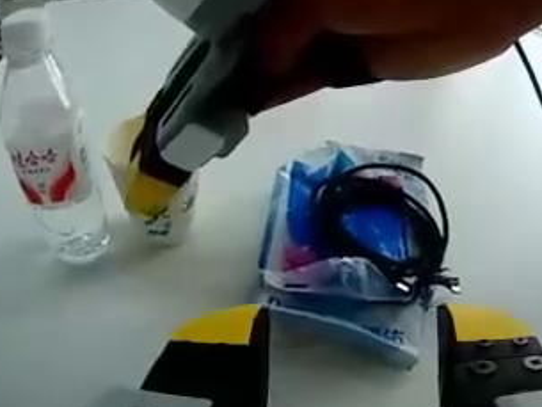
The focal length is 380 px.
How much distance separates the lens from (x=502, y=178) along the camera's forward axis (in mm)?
370

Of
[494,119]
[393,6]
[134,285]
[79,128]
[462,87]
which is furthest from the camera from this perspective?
[462,87]

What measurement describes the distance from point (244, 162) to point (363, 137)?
145 mm

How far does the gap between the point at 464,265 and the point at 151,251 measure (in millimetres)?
250

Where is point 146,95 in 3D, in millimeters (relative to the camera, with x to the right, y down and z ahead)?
(-168, -133, 459)

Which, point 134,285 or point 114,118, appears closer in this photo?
point 134,285

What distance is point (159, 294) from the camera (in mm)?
253

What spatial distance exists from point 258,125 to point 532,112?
47.3 cm

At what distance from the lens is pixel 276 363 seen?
22.1 cm

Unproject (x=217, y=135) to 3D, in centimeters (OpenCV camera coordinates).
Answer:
(-2.5, -3.0, 16.9)

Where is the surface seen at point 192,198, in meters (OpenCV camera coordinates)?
(-0.058, -0.003, 0.272)

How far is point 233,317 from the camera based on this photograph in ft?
0.359

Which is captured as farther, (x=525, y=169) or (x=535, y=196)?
(x=525, y=169)

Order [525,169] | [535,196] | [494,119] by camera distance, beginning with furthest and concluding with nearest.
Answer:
1. [494,119]
2. [525,169]
3. [535,196]

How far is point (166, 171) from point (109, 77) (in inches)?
15.13

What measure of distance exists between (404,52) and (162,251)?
8.72 inches

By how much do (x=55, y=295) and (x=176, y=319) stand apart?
9.6 centimetres

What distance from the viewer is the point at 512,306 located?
0.804 ft

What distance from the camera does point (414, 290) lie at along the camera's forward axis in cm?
23.9

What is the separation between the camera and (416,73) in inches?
5.96

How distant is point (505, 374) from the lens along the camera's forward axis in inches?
2.67

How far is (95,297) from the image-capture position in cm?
24.4
